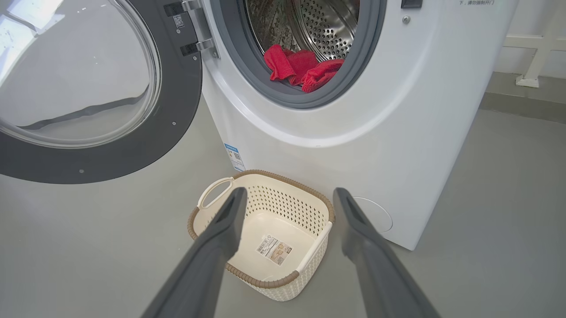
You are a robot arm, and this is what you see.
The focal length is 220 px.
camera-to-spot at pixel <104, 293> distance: 48.8 cm
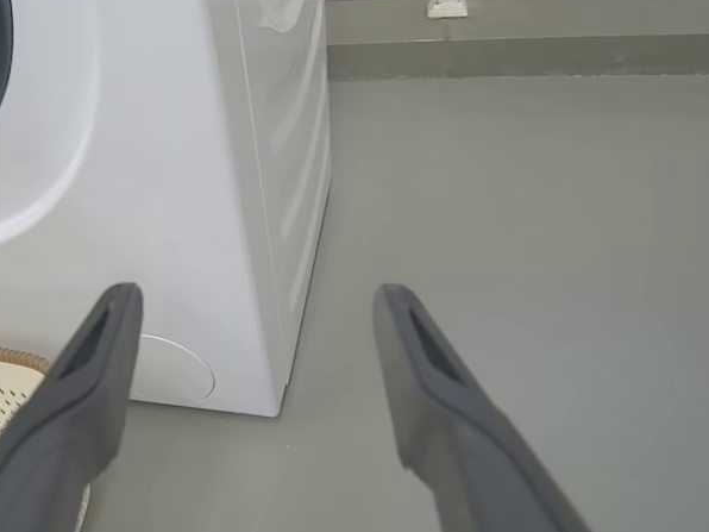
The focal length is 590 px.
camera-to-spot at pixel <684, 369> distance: 60.1 cm
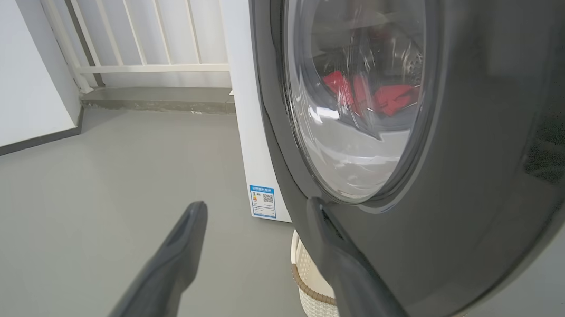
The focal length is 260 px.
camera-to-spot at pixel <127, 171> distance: 94.6 cm
